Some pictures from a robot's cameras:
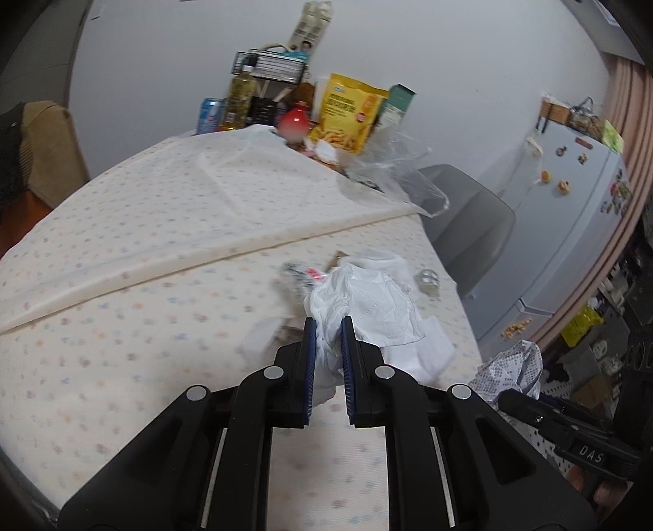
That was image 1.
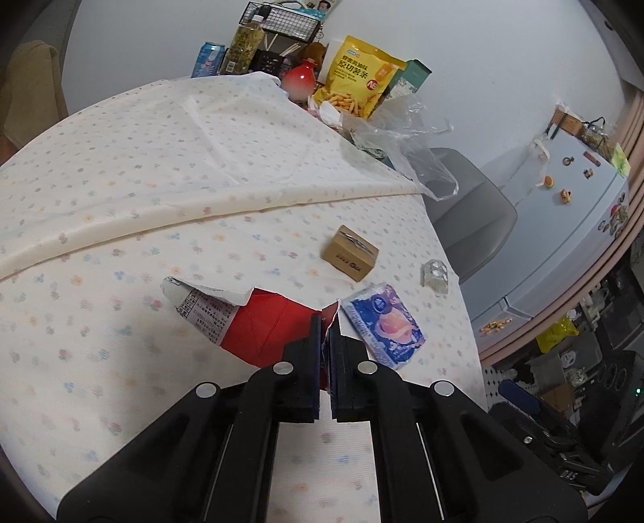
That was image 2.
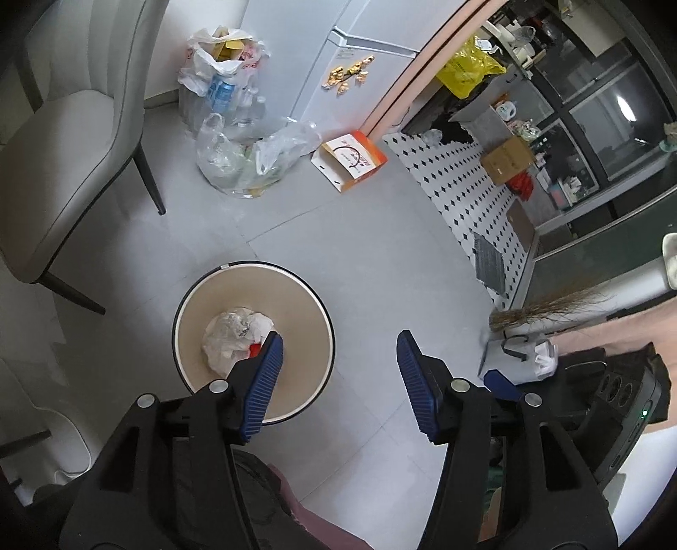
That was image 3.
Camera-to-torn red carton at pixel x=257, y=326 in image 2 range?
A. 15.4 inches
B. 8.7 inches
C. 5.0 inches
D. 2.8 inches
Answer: C
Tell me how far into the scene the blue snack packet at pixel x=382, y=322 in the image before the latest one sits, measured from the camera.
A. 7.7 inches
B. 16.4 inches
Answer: A
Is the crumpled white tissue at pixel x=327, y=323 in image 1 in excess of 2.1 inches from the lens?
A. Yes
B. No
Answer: A
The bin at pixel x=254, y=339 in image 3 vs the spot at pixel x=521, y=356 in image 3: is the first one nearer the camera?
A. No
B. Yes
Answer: B
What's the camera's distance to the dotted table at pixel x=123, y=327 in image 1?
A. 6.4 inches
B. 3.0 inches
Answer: A
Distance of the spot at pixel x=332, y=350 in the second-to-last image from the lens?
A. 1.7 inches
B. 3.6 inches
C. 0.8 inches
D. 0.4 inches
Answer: B
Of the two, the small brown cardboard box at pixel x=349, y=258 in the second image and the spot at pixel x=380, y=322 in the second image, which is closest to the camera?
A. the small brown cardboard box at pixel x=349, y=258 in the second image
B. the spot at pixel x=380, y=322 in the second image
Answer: B
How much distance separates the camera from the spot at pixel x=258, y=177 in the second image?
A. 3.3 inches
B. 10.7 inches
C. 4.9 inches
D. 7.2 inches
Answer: B
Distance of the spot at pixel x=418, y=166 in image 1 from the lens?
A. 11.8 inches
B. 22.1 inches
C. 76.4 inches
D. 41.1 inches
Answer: D
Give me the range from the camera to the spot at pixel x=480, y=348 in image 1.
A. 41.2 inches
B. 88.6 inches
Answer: A
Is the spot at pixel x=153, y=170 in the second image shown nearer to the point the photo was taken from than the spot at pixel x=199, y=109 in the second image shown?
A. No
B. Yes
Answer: B
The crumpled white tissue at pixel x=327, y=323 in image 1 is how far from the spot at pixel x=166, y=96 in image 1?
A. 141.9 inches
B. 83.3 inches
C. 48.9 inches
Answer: C
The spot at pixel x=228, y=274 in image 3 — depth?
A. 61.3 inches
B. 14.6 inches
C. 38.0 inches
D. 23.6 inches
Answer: B
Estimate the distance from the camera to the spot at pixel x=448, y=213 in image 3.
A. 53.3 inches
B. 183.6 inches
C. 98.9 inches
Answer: A
